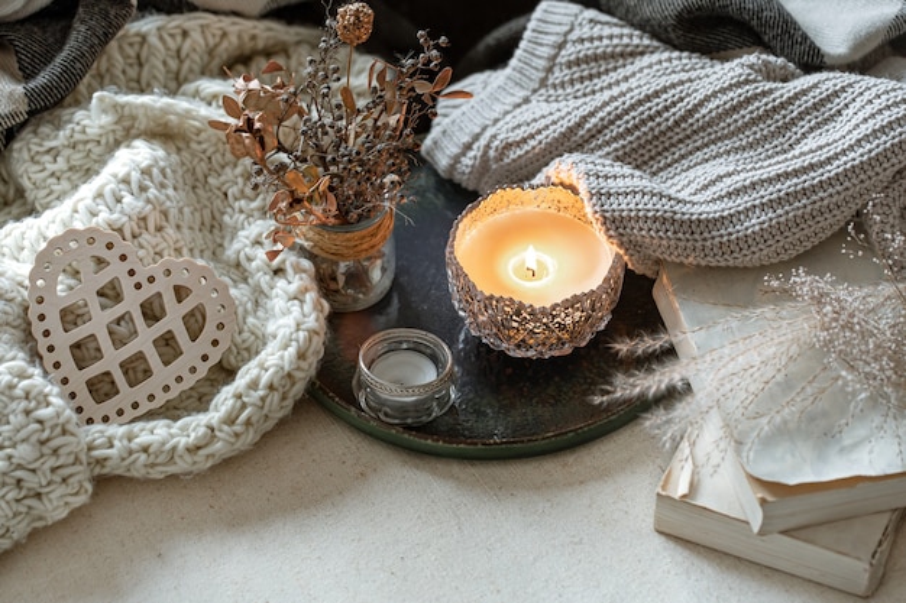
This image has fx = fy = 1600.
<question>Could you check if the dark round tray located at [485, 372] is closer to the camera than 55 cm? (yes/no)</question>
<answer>no</answer>
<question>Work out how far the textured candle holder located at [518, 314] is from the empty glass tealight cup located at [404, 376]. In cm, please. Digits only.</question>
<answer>8.5</answer>
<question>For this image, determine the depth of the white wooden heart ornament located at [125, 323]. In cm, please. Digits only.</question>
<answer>97.8</answer>
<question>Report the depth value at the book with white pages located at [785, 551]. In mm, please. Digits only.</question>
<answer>908</answer>
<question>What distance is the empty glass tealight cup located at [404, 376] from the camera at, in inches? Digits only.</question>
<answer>38.9</answer>
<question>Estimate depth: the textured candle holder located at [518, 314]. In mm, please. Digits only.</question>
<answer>960</answer>
